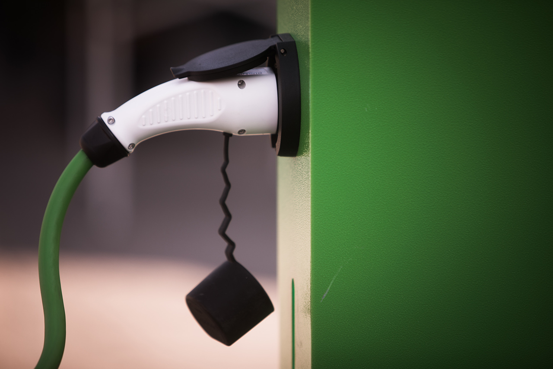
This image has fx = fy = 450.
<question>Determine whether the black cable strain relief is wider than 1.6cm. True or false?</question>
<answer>true</answer>
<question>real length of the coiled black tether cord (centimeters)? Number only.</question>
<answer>13.1</answer>
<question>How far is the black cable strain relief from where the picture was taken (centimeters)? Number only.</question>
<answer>39.5</answer>
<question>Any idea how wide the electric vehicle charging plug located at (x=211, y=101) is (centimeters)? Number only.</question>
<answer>6.7</answer>
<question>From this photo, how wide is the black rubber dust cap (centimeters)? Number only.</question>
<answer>7.1</answer>
